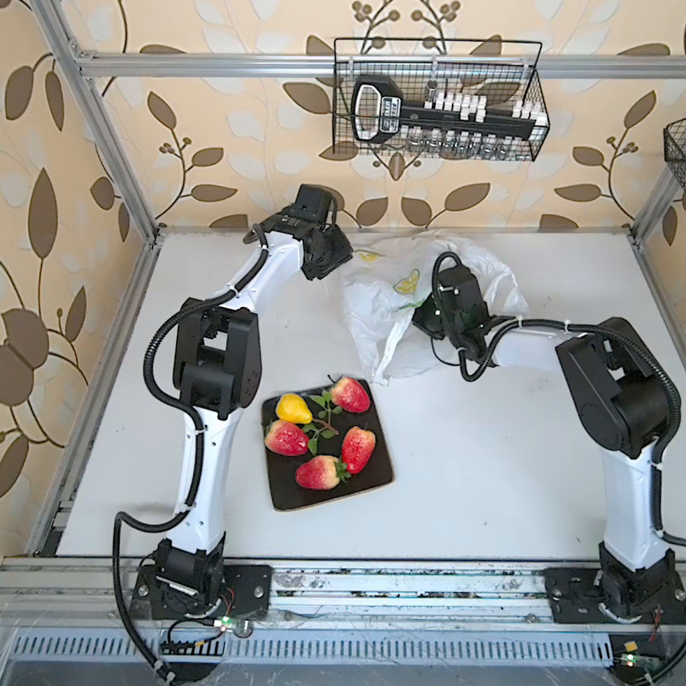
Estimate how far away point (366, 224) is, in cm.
125.7
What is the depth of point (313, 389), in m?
0.960
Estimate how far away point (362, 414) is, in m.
0.924
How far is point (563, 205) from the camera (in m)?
1.207
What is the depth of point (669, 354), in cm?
102.3
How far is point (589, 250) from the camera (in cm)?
120.8
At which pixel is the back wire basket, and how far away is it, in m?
(398, 110), 0.853 m
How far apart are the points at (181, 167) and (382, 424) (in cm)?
70.4
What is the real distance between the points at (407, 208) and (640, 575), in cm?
83.4
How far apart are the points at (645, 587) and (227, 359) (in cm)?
58.9
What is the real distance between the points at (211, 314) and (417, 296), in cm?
37.9
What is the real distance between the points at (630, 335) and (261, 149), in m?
0.806
